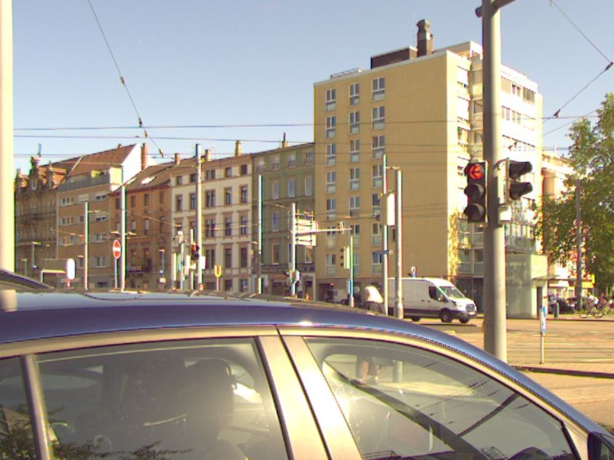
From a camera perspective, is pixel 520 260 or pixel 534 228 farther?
pixel 534 228

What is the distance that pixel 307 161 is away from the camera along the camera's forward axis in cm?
7954

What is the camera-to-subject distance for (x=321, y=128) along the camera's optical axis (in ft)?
257

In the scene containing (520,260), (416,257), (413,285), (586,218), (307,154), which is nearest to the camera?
(413,285)

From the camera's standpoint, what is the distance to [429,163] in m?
69.7

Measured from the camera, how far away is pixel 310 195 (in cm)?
7877

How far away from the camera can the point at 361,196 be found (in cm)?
7444

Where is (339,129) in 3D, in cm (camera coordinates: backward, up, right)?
(-7652, 963, 326)

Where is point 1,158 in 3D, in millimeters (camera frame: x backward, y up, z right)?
(-8505, 772, -3469)

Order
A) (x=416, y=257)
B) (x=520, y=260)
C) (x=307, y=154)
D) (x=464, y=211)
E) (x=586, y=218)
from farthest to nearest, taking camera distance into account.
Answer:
(x=307, y=154), (x=416, y=257), (x=586, y=218), (x=520, y=260), (x=464, y=211)

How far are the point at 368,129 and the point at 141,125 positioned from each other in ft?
184

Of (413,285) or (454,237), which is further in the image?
(454,237)

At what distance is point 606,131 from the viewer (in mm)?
66660

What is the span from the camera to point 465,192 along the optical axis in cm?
1045

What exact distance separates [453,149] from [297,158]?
17624 mm

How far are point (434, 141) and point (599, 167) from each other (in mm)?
14510

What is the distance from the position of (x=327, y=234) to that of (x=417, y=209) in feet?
36.4

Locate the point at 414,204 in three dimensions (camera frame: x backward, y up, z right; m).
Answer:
(-70.46, 2.19, 9.89)

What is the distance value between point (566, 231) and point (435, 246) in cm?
1117

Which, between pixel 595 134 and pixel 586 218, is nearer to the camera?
pixel 586 218

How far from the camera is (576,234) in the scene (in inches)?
2578

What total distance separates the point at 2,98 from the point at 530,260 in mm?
46828

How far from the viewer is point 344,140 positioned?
76249 millimetres
